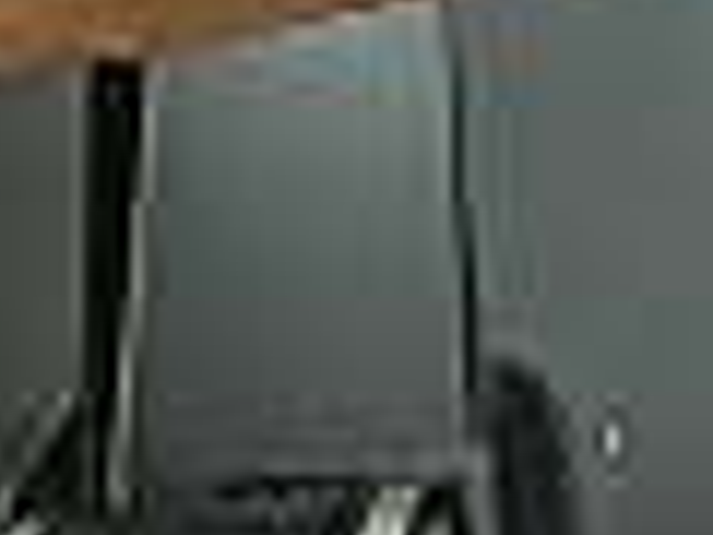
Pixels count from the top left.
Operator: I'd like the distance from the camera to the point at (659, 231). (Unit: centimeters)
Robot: 42.8 cm
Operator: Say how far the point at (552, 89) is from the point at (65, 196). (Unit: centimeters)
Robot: 24.5 cm
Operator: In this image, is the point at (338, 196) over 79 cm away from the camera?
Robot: No
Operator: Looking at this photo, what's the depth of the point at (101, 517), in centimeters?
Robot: 40.4 cm
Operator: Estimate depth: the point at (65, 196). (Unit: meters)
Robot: 0.539 m
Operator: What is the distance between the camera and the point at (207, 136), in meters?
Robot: 0.562 m
